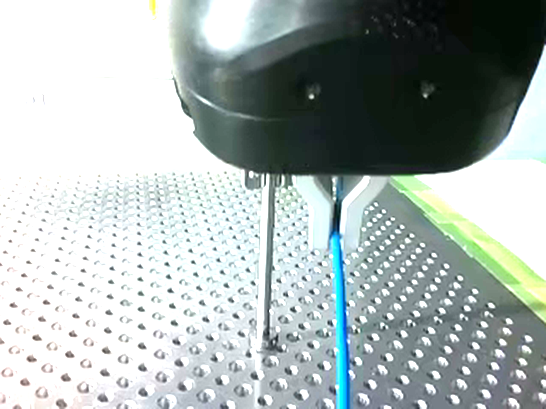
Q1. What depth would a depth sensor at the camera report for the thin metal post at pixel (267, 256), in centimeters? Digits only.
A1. 29

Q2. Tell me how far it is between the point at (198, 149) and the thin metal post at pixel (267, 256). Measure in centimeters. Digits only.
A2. 87

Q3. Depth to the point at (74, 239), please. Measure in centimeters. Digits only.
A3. 44

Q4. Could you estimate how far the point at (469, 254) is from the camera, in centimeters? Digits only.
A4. 44

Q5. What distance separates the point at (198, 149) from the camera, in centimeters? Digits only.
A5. 113

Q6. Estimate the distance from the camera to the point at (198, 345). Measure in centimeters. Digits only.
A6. 31

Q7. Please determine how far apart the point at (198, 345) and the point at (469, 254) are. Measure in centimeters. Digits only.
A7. 26

